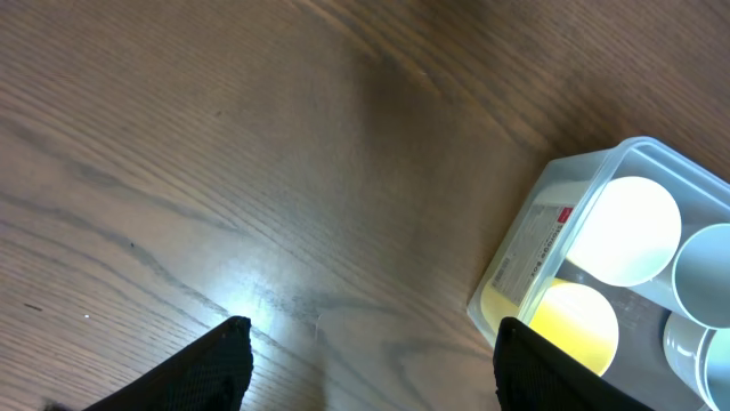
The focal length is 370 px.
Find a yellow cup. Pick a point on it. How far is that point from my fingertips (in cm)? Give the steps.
Where the fingertips would meet: at (364, 337), depth ~ 9.5 cm
Yellow cup: at (574, 321), depth ~ 25.5 cm
Forward = object depth - fingertip depth = 25.5 - 9.5 = 16.0 cm
Right of the fingertips ~ 14.4 cm
Down from the fingertips ~ 4.6 cm
Straight-line distance = sqrt(forward**2 + right**2 + down**2) = sqrt(16.0**2 + 14.4**2 + 4.6**2) = 22.0 cm
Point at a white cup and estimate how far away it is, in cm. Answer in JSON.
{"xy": [688, 289], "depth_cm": 26.6}
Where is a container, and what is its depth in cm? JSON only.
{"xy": [528, 262], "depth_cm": 26.8}
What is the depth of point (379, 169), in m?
0.32
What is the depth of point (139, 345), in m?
0.30
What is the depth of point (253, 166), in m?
0.30
